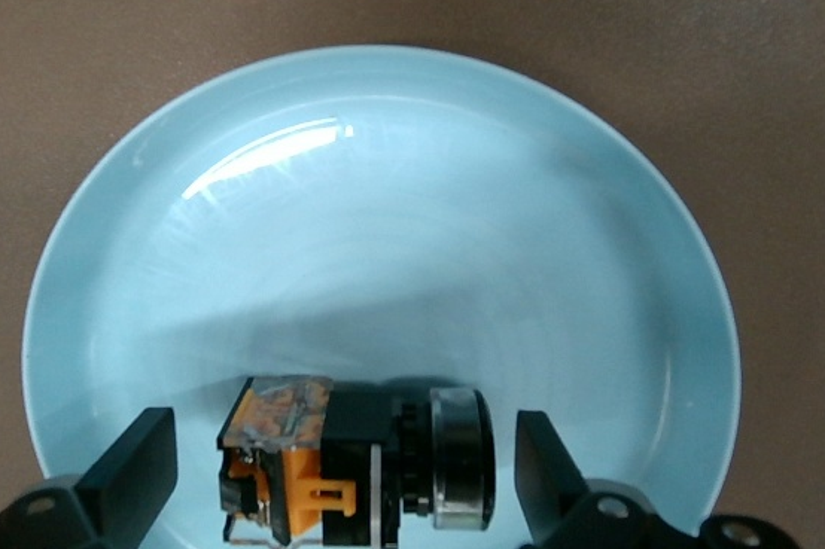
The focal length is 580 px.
### Are the gripper fingertips closer than 0.5 inches to the orange switch at (347, 463)? Return a boolean.
False

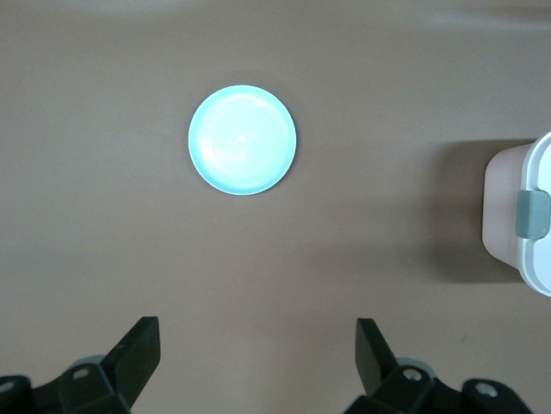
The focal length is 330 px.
### Are the gripper fingertips closer than 12 inches to the handle? Return a boolean.
False

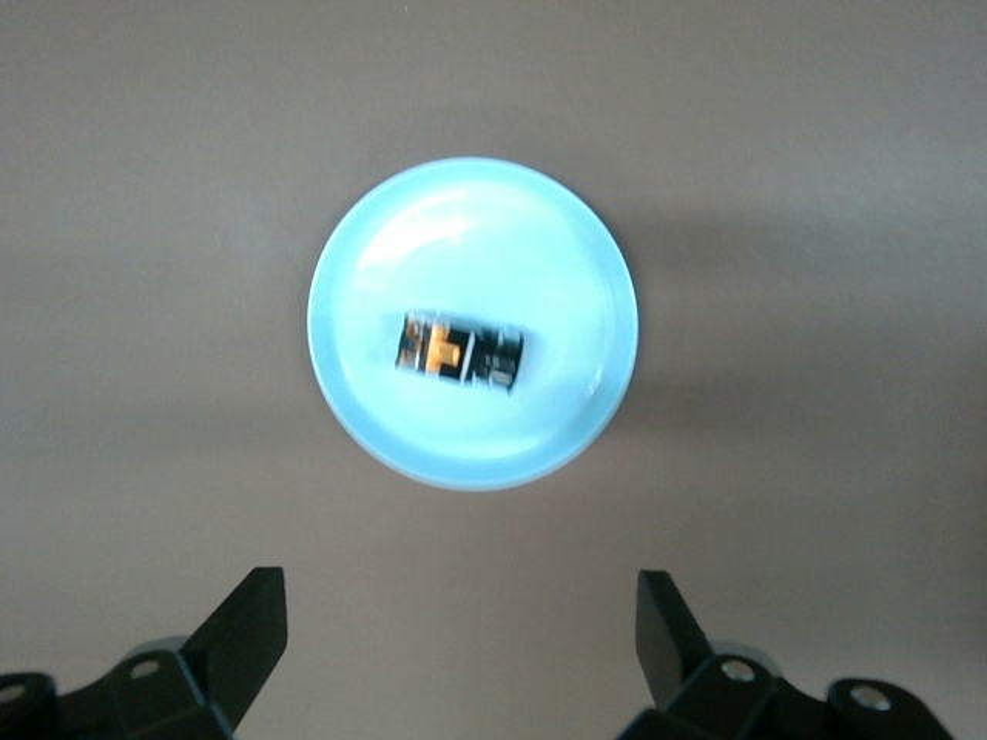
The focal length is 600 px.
### Are the gripper fingertips closer than 4 inches to the switch at (460, 349)? Return a boolean.
False

